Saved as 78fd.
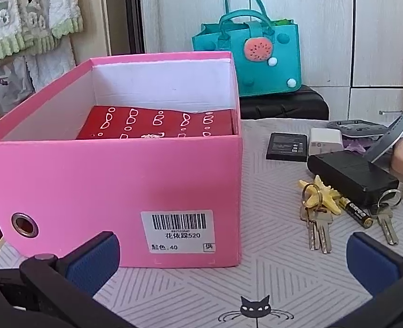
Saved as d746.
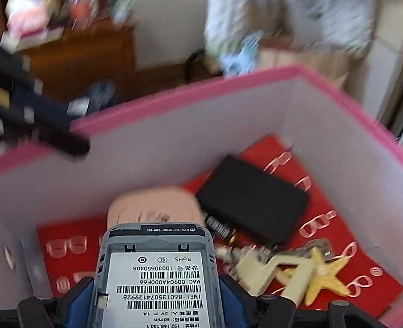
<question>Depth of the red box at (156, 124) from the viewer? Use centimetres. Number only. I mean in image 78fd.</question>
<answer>44.7</answer>
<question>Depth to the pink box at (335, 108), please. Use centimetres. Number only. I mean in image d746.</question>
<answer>26.1</answer>
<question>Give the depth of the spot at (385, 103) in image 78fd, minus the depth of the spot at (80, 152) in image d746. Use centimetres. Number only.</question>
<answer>98.1</answer>
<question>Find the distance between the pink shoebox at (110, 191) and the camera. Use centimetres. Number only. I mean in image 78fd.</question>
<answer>23.9</answer>
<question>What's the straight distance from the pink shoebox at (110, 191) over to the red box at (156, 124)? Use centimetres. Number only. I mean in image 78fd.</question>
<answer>21.9</answer>
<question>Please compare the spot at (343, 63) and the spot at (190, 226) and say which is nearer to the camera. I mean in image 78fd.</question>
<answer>spot at (190, 226)</answer>
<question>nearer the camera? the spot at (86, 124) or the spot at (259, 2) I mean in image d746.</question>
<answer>spot at (86, 124)</answer>
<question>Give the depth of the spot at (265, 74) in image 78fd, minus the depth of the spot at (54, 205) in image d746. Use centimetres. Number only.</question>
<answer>75.8</answer>
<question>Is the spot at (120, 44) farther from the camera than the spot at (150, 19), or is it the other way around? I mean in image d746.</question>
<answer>spot at (150, 19)</answer>
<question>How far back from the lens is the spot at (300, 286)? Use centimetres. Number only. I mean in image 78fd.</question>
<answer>24.7</answer>
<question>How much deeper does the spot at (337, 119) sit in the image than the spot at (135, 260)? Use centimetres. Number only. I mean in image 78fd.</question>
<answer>96.6</answer>
